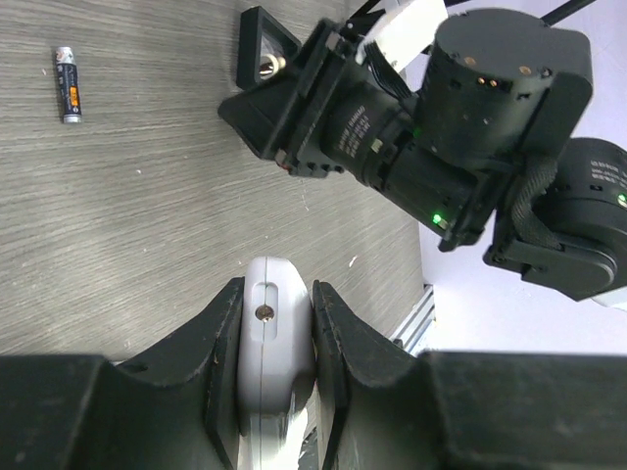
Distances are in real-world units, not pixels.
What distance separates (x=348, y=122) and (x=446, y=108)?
0.080 m

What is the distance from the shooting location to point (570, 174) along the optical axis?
232mm

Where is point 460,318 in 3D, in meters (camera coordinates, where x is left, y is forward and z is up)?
(-0.287, 0.846, -0.164)

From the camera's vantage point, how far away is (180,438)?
0.055 metres

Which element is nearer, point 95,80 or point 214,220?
point 95,80

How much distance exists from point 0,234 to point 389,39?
25.5 centimetres

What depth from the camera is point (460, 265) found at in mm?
815

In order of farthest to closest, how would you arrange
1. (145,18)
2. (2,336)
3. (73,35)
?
1. (145,18)
2. (73,35)
3. (2,336)

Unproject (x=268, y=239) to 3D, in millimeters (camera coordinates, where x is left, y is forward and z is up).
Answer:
(43, 402, -4)

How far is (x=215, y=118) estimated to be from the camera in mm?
340

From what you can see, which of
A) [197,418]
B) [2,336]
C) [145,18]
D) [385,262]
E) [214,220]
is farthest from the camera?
[385,262]

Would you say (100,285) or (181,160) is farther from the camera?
(181,160)

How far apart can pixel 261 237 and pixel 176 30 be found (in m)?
0.183

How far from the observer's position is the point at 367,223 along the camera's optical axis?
601 mm

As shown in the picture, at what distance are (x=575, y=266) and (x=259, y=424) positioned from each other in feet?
0.622

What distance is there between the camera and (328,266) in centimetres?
50.2

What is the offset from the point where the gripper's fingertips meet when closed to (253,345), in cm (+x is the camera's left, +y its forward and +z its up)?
(0.2, -4.2, -0.9)

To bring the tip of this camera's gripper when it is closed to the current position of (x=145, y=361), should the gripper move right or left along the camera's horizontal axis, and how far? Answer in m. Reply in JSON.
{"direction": "left", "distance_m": 0.017}

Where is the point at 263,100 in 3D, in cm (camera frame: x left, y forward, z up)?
(3.7, 30.7, 9.8)

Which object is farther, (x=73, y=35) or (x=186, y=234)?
(x=186, y=234)

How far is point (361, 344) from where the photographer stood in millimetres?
87

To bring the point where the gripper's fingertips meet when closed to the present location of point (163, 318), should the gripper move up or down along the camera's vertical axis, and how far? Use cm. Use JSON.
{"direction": "down", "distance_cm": 4.1}

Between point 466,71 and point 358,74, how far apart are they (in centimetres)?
10.2

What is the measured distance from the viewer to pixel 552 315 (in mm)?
762

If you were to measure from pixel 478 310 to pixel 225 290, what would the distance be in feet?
2.579

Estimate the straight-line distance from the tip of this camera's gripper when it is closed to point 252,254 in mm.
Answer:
235

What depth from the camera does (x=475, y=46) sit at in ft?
0.603
